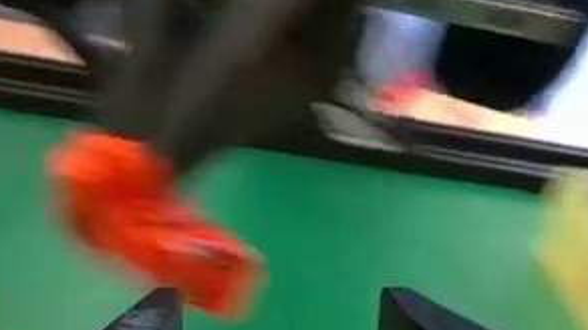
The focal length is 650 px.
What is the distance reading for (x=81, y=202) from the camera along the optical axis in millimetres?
120

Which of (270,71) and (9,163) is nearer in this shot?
(270,71)

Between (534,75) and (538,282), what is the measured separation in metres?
0.34

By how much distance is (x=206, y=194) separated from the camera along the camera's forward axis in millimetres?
485

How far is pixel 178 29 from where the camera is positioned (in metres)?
0.15

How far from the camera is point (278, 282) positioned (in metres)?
0.42

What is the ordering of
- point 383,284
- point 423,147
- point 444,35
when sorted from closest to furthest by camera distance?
point 444,35
point 383,284
point 423,147

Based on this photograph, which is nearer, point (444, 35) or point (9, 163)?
point (444, 35)

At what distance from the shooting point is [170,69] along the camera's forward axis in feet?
0.47

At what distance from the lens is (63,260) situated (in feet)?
1.27

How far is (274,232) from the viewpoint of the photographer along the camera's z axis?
46.5cm

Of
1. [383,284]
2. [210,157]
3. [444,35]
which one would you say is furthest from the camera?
[383,284]

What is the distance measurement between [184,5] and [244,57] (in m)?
0.03

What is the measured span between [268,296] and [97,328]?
10.9cm

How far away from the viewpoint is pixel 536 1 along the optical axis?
168mm

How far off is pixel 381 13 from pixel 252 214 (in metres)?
0.32

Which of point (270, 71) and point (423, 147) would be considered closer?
point (270, 71)

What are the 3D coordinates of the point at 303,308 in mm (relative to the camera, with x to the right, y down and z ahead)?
(5, 89, 402)

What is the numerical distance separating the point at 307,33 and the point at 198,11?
2.7 centimetres

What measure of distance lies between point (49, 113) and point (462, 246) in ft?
1.14

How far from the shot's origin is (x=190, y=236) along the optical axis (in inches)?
4.78

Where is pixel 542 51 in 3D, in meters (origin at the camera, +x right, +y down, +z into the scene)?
(0.066, -0.030, 0.184)

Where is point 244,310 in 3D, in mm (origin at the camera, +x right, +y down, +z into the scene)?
(-30, 88, 390)
